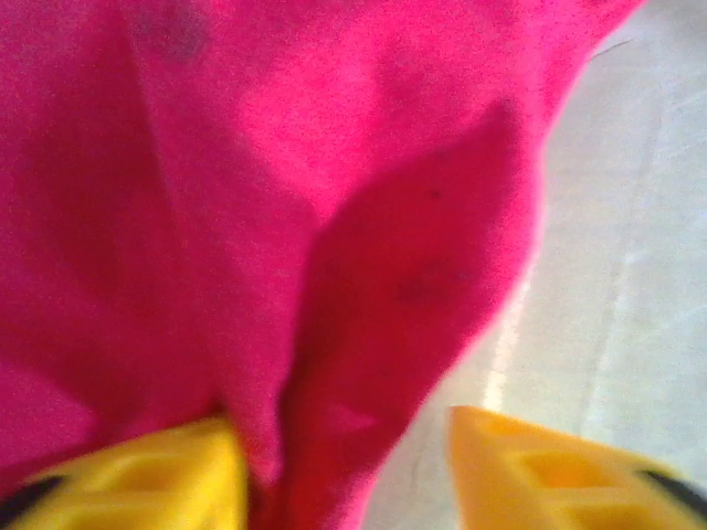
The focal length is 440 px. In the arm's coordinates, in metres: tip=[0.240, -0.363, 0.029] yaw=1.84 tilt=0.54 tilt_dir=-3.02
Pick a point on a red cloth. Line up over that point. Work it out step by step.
Red cloth: at (268, 210)
Where the gripper would land: (347, 419)
Offset right in the picture ≈ -0.018 m
Offset up in the picture ≈ 0.048 m
Picture right, in the arm's axes = (cos(yaw), sin(yaw)) = (cos(1.84), sin(1.84)) = (-0.266, 0.964)
Picture up, in the arm's axes = (-sin(yaw), cos(yaw)) = (-0.964, -0.266)
Move = offset right × picture right + offset up × picture up = -0.018 × (-0.266, 0.964) + 0.048 × (-0.964, -0.266) = (-0.041, -0.030) m
New position = tip + move = (0.240, -0.363) + (-0.041, -0.030) = (0.199, -0.393) m
Distance to move = √((-0.041)² + (-0.030)²) = 0.051 m
Lined up already (within 0.02 m)? 0.051 ≥ 0.02, so no
